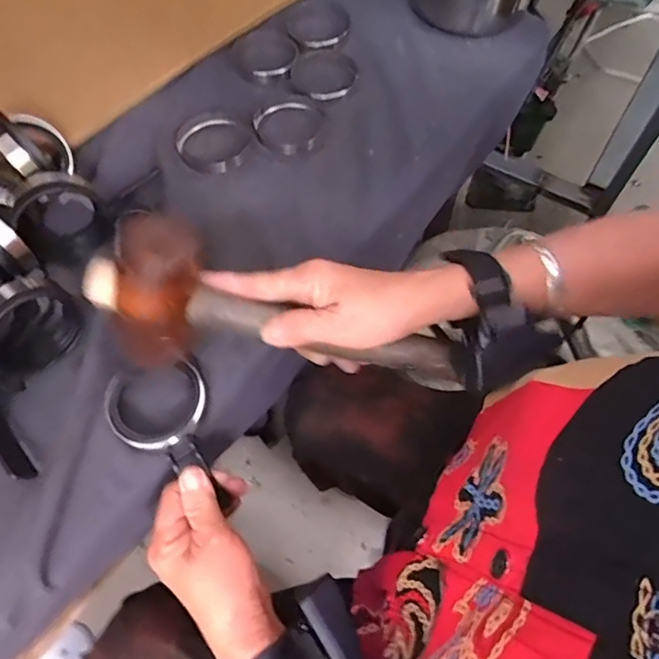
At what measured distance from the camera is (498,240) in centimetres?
68.3

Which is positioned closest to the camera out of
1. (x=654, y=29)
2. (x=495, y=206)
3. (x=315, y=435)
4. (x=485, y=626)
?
(x=485, y=626)

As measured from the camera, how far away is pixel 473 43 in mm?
583

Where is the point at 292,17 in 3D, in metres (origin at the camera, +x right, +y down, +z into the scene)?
(-0.041, -0.339, 0.568)

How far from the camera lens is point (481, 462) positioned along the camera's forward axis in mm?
332

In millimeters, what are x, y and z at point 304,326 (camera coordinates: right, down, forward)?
(-16, -2, 345)

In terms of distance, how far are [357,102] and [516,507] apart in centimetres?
42.8

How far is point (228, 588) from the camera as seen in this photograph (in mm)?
340

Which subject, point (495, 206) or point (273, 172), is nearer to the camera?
point (273, 172)

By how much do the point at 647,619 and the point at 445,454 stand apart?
26.5cm

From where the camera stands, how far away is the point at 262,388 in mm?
447

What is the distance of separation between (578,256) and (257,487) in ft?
2.097

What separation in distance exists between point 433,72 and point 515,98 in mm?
103

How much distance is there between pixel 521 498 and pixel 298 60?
0.484m

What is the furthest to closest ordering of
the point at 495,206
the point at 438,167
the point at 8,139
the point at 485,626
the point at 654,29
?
the point at 654,29 > the point at 495,206 > the point at 438,167 > the point at 8,139 > the point at 485,626

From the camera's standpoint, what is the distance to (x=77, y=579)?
354 mm

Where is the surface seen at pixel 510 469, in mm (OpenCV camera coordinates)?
(103, 79, 297)

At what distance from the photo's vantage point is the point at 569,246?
35.0cm

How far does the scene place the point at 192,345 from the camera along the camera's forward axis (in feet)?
1.324

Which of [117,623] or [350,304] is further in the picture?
[117,623]

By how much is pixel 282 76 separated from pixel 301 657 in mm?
521

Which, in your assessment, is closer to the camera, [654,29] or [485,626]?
[485,626]

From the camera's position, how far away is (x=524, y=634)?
0.774 ft
